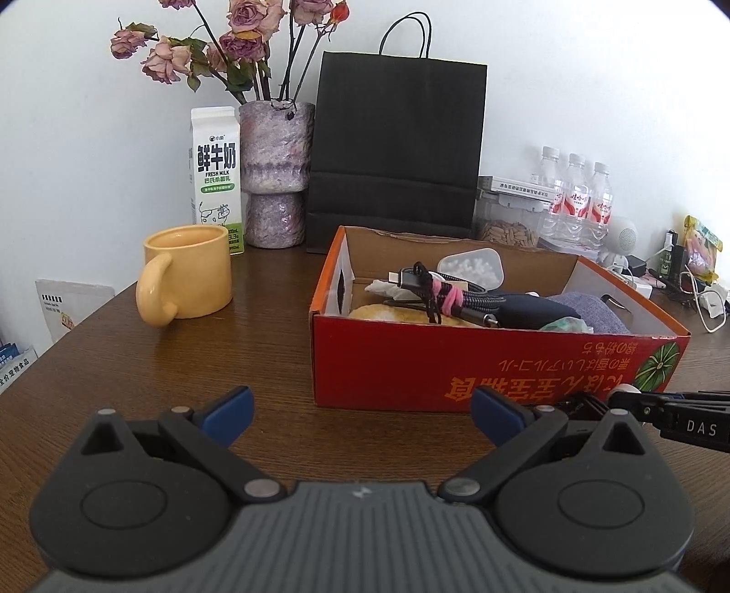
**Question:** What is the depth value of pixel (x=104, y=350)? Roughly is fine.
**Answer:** 250 millimeters.

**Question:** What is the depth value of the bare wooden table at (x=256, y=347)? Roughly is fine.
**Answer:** 285 millimeters.

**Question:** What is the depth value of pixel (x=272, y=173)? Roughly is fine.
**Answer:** 479 millimeters.

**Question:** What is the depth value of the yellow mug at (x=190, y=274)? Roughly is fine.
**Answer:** 298 millimeters.

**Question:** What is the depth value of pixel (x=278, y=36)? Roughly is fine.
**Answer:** 474 millimeters.

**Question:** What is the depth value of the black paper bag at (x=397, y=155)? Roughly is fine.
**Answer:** 475 millimeters.

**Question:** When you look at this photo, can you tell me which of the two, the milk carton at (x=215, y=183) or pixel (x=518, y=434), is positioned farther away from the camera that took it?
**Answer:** The milk carton at (x=215, y=183).

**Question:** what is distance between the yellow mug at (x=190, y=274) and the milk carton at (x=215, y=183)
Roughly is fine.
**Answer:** 216 millimeters.

